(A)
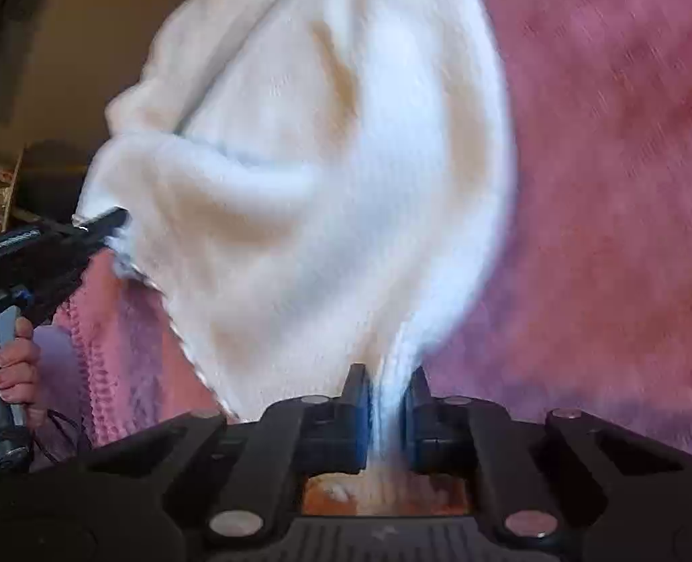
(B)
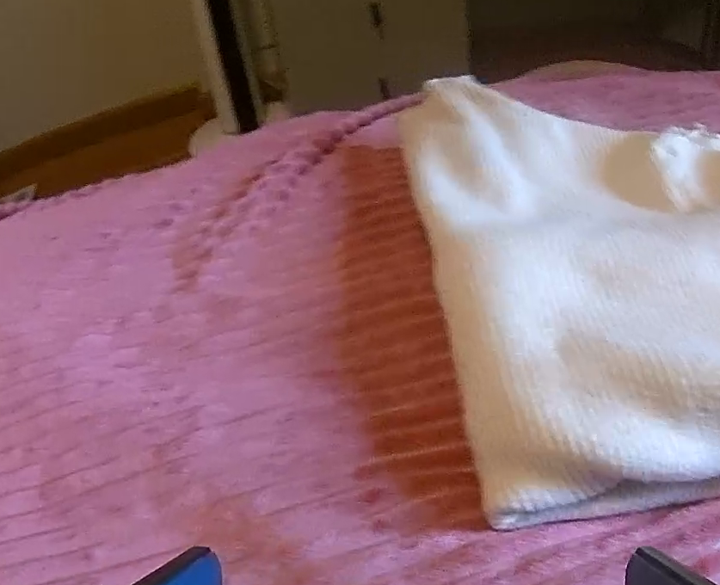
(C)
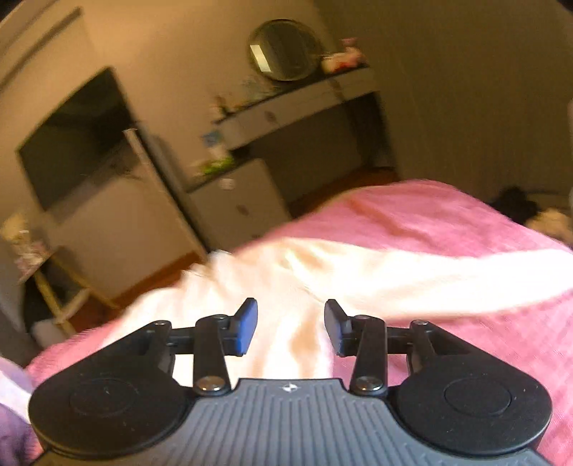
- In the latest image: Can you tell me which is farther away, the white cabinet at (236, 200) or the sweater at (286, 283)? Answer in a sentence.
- The white cabinet is the more distant one.
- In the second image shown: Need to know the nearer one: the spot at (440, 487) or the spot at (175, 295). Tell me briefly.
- Going with the spot at (440, 487).
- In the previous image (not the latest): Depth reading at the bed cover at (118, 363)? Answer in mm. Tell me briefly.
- Roughly 311 millimeters from the viewpoint.
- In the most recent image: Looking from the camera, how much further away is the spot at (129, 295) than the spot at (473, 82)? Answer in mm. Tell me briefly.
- About 1147 millimeters.
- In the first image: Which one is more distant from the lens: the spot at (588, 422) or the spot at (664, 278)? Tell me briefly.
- the spot at (664, 278)
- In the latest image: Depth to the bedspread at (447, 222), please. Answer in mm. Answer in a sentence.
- The depth is 341 millimeters.
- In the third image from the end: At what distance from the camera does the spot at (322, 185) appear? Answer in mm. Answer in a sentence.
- It's 186 millimeters away.
